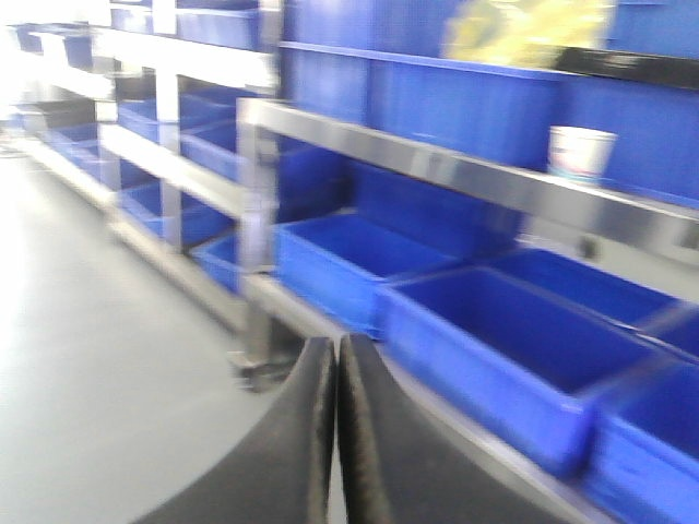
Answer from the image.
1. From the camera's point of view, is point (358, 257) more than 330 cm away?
No.
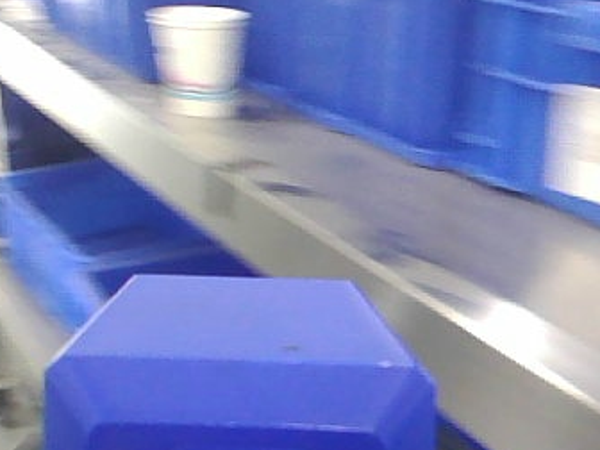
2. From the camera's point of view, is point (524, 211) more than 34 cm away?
Yes.
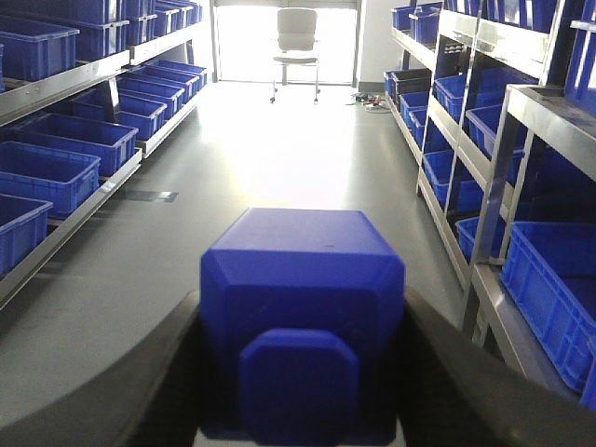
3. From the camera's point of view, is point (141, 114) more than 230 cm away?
Yes.
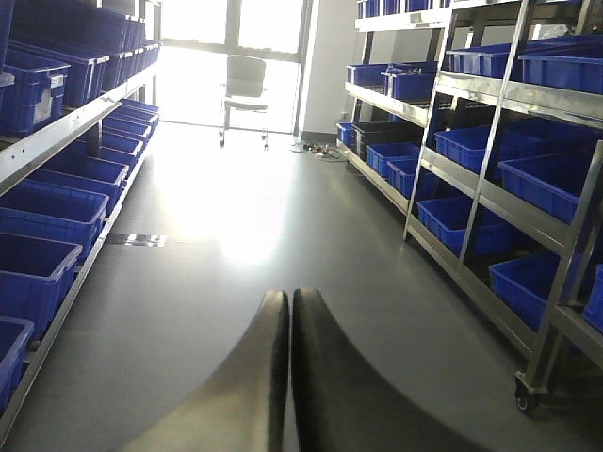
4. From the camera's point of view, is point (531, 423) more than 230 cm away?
No.
